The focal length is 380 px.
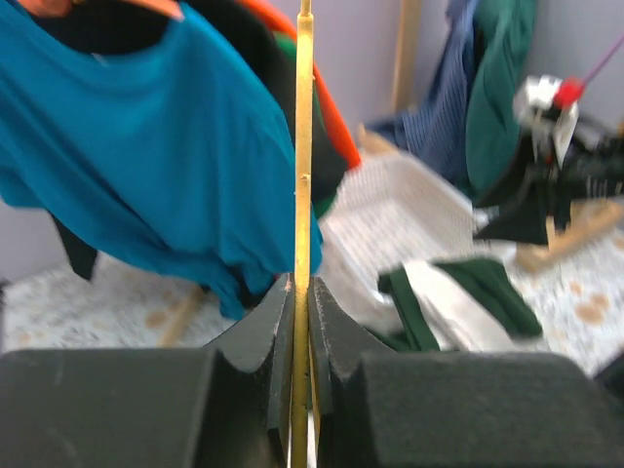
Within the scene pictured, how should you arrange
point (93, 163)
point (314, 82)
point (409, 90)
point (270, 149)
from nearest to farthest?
point (270, 149)
point (314, 82)
point (93, 163)
point (409, 90)

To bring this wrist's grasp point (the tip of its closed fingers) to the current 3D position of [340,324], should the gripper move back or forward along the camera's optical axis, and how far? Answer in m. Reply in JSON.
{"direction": "back", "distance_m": 0.055}

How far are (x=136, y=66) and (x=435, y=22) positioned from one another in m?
0.826

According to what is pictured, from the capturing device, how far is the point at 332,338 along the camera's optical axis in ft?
0.278

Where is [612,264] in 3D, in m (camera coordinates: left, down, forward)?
(-0.574, 0.051, 0.703)

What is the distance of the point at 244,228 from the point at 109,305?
411 millimetres

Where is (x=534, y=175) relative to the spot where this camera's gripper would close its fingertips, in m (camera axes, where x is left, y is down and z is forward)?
(-0.230, -0.080, 0.226)

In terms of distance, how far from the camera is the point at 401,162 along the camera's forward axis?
821 millimetres

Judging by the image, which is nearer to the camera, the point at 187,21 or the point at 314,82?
the point at 187,21

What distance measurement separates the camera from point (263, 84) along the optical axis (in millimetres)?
400

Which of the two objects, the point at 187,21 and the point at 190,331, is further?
the point at 190,331

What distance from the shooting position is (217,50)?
0.333 m

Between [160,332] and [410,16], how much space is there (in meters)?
0.859

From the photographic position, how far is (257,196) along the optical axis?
0.427 meters

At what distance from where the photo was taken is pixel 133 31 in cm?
38.3

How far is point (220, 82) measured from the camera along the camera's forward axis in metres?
0.351

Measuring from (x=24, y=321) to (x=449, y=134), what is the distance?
0.862m

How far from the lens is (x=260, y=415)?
6.3cm

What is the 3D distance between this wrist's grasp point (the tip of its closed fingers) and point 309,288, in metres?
0.023

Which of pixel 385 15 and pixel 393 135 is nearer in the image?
pixel 385 15

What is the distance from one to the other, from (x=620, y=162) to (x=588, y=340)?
366 millimetres

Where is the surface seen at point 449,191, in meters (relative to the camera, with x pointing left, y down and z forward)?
(-0.275, -0.087, 0.721)

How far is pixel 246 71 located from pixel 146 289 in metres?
0.524

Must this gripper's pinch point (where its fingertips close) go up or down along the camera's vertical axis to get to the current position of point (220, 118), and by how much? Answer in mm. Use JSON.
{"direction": "up", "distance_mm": 134}

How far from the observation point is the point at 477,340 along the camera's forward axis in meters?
0.499

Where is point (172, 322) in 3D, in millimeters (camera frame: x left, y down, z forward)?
(222, 142, 641)

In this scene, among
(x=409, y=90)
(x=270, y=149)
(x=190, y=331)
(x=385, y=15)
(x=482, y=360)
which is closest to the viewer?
(x=482, y=360)
